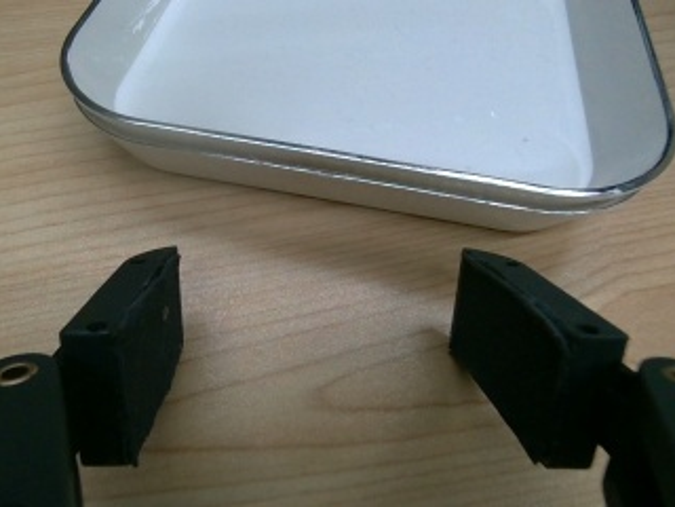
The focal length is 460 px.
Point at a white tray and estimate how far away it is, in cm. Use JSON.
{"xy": [374, 96], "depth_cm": 14.2}
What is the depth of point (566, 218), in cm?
10.4
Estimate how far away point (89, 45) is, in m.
0.127
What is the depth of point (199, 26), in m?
0.159
